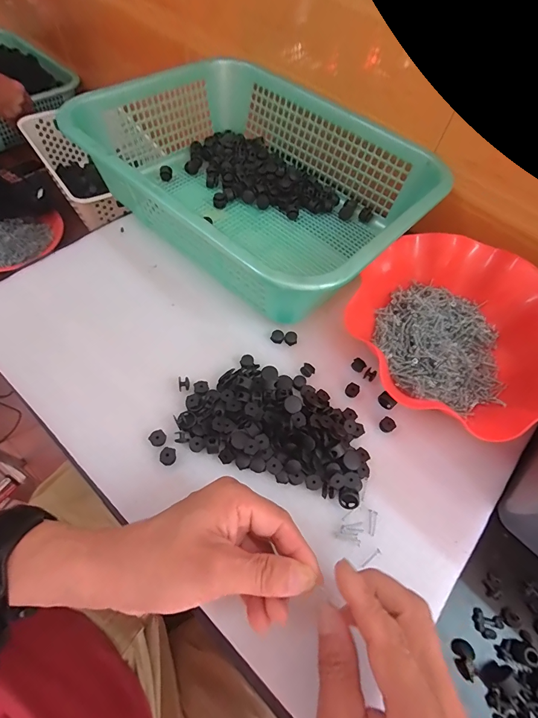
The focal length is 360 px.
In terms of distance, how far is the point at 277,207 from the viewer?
48.7 cm

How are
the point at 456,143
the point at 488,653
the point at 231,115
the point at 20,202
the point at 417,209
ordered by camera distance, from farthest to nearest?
1. the point at 20,202
2. the point at 231,115
3. the point at 456,143
4. the point at 417,209
5. the point at 488,653

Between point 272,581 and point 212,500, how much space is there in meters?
0.059

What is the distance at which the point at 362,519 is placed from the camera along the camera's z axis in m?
0.302

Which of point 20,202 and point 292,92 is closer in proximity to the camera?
point 292,92

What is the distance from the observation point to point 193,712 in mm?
345

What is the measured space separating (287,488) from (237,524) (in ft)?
0.301

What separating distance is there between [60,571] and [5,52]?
4.624 feet

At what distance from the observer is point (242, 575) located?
0.680ft

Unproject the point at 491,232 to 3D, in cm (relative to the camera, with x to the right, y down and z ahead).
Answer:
(27.4, -15.5, 44.1)

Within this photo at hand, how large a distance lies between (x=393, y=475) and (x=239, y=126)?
549 millimetres

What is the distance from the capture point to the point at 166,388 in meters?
0.354

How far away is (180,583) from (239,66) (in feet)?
1.999

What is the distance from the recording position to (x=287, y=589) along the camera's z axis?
21.5 centimetres

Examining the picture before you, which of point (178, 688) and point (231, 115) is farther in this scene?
point (231, 115)

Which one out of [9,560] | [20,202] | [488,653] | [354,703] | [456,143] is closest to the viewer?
[354,703]

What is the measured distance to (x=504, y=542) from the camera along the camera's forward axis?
0.313m

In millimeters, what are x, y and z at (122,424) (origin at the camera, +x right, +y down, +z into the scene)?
(-137, 61, 335)

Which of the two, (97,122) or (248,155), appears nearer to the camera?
(97,122)

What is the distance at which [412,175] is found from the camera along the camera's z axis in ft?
1.436

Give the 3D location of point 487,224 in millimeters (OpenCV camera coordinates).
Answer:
(267, -164, 439)

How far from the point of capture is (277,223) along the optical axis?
1.572ft

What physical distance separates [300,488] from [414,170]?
39.1 centimetres
